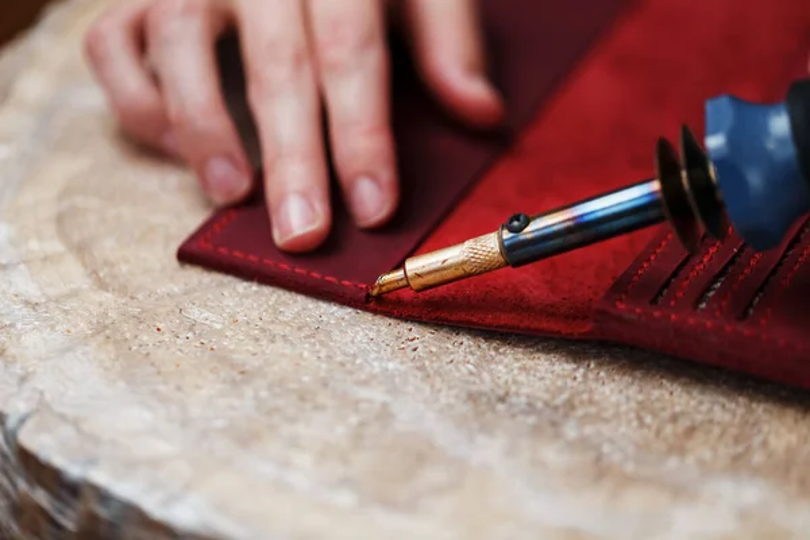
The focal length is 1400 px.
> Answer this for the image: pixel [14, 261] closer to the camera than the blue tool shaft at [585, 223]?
Nope
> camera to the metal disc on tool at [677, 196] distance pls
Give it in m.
Around 0.310 meters
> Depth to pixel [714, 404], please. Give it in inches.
Around 12.8 inches
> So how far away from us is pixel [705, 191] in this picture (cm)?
Around 30.5 centimeters
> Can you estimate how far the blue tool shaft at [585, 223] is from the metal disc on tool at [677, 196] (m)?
Around 0.024 meters
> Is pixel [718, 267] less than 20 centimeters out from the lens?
Nope
